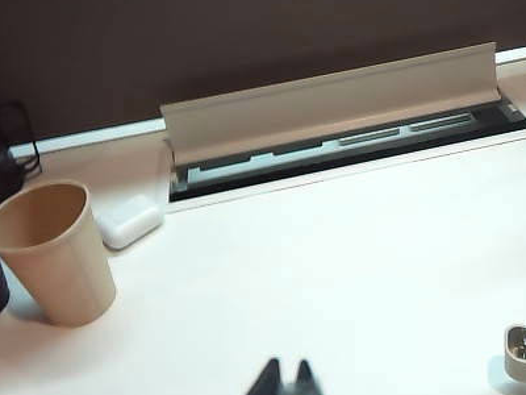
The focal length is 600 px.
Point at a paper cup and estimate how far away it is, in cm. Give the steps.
Location: (66, 286)
Opposite edges: (28, 188), (68, 326)
Size in the image = √((68 − 28)² + (326 − 188)²) = 144 px
Actual size ≈ 10.9 cm
Depth = focal length × actual size / size in the image = 600 × 10.9 / 144 = 45.4 cm
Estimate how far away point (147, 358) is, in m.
0.43
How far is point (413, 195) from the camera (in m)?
0.55
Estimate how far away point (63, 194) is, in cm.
46.1
